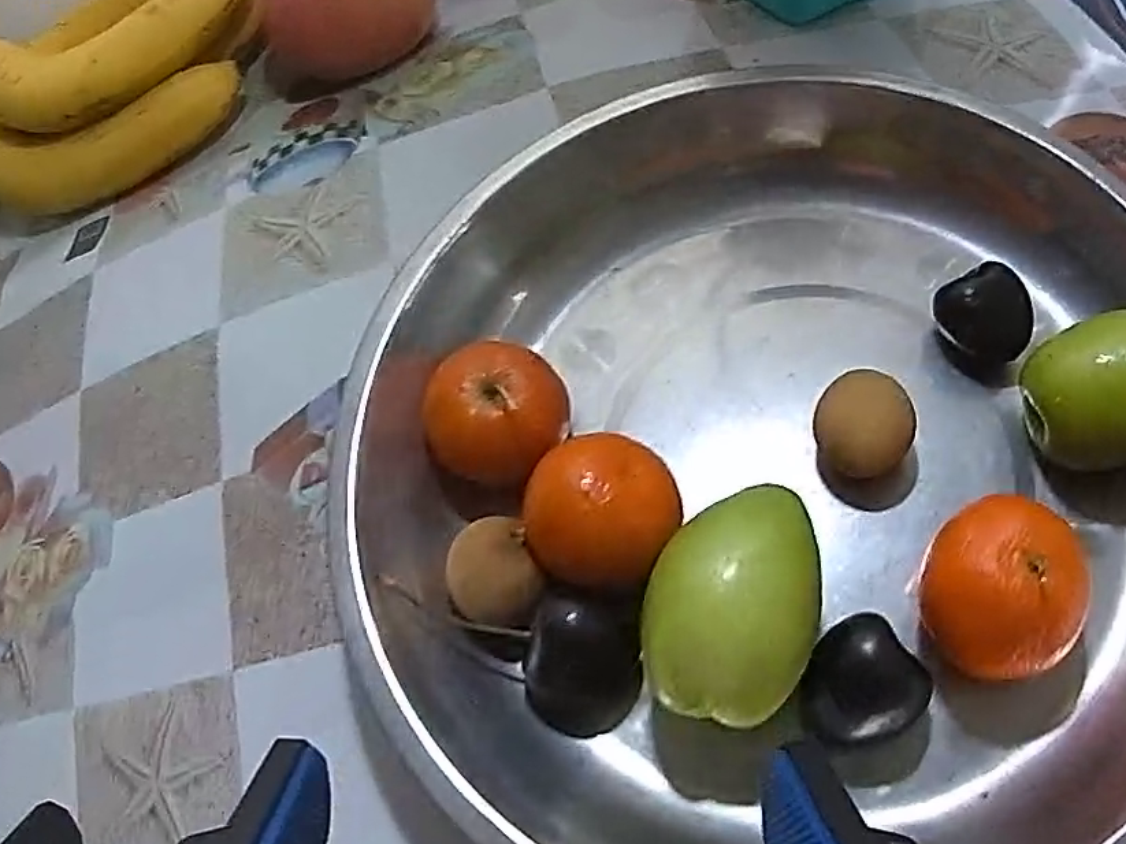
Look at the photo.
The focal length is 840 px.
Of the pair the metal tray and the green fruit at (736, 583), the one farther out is the metal tray.
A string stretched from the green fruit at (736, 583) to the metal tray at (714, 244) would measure 0.116 m.
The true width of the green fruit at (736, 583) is 0.036 m.
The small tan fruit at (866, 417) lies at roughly 0.179 m from the camera.
